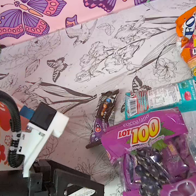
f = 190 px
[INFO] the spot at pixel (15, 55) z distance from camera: 26.8 inches
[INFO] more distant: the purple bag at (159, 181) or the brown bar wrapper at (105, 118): the brown bar wrapper
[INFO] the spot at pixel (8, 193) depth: 8.4 inches
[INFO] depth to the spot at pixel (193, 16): 15.1 inches
